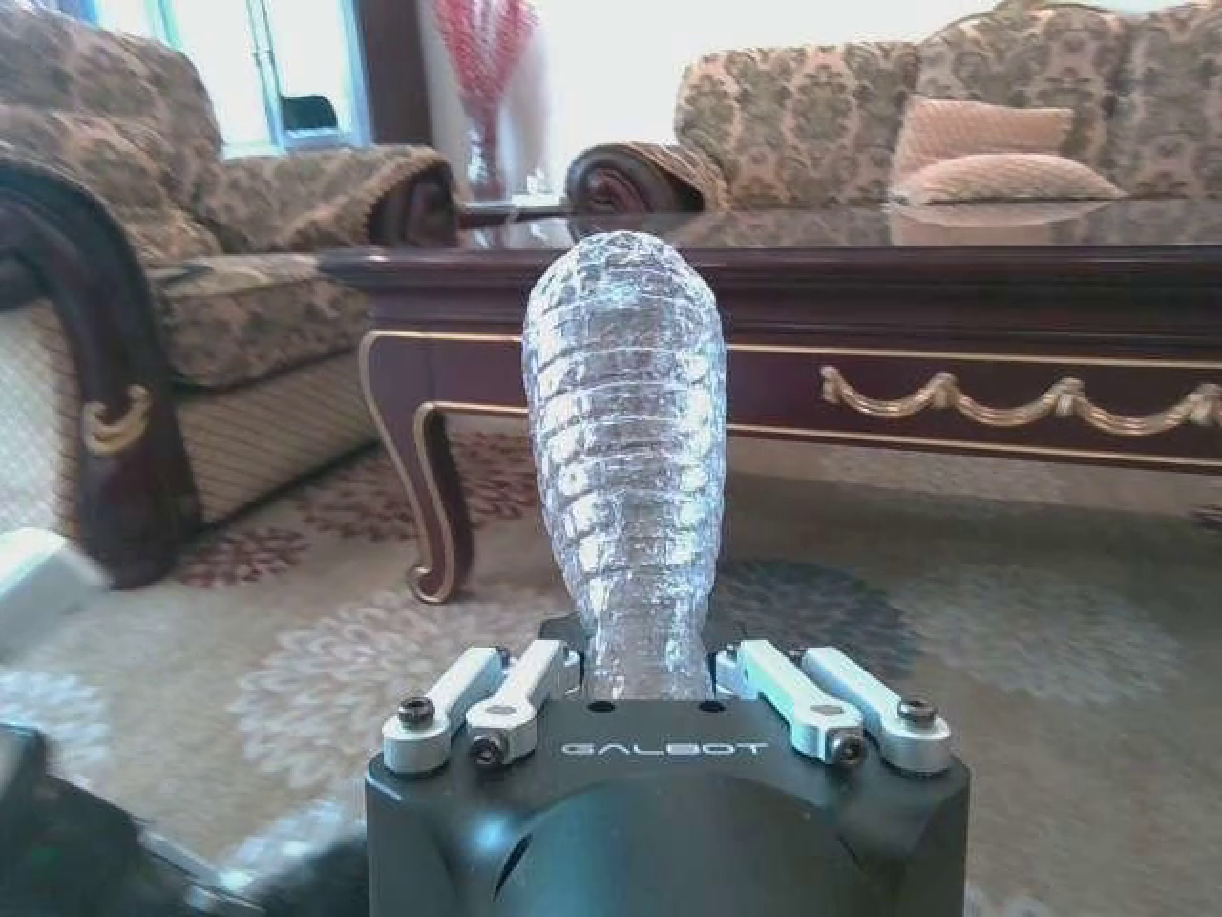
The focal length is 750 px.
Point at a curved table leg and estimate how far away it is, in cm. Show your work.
Location: (409, 421)
Edge pixels: (387, 331), (450, 597)
Span in the image = √((450 - 387)² + (597 - 331)²) = 273 px
Real span ≈ 39.7 cm
Distance from the camera = focal length · real span / span in the image = 750 · 39.7 / 273 = 109.1 cm
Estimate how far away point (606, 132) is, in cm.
290.9
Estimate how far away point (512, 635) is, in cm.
104.0
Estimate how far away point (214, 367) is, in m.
1.251
